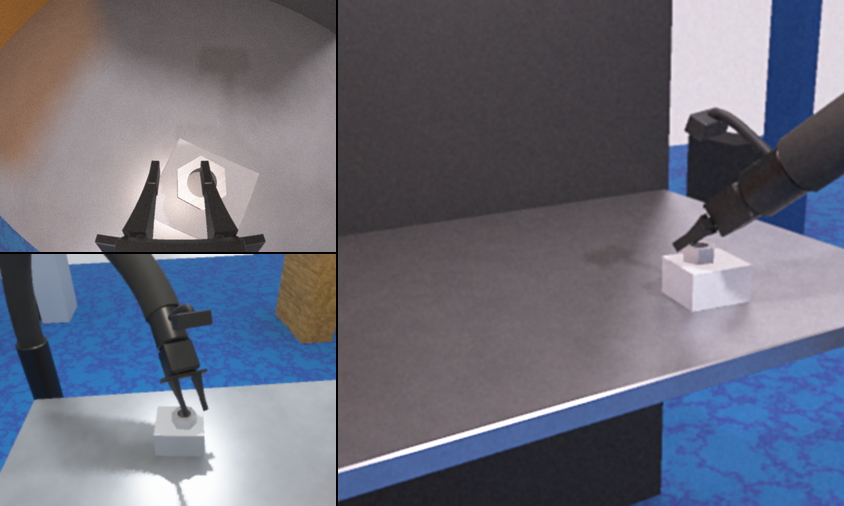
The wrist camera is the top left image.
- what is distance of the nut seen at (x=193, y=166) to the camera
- 14.6 cm.
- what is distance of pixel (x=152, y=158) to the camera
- 22.2 cm.
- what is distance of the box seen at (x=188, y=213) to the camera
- 14.9 cm.
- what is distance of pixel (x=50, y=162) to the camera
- 21.9 cm.
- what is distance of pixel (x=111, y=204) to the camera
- 20.0 cm.
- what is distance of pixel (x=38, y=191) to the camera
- 20.3 cm.
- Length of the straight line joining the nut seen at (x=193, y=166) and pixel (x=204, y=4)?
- I'd say 38.1 cm.
